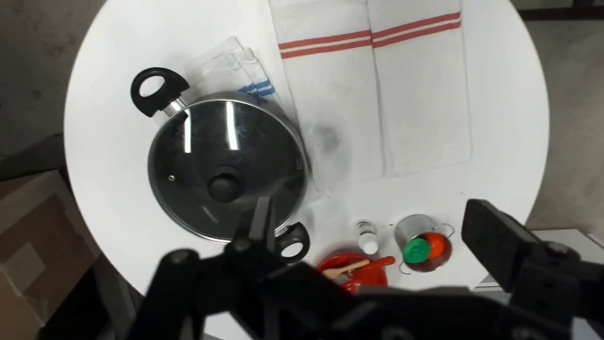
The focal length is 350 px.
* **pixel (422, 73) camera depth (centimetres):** 59
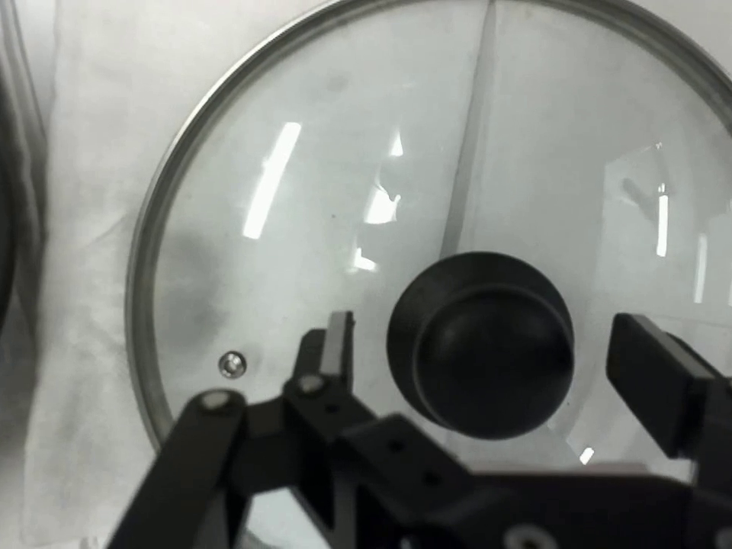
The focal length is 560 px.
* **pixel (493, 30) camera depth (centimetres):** 20
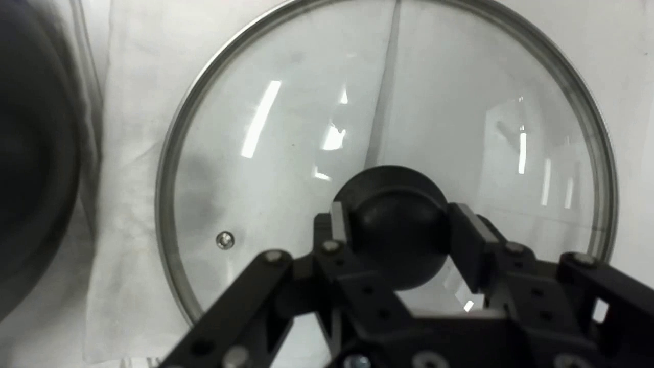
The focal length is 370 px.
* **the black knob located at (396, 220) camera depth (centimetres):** 16
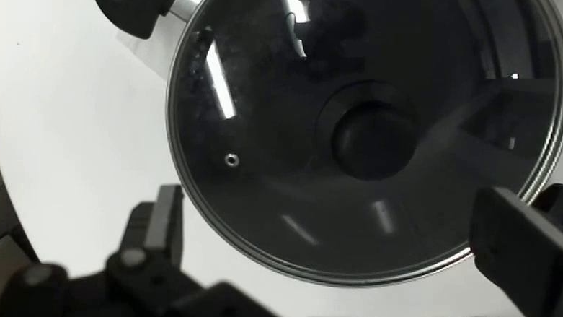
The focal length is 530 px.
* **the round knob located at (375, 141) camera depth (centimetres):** 29
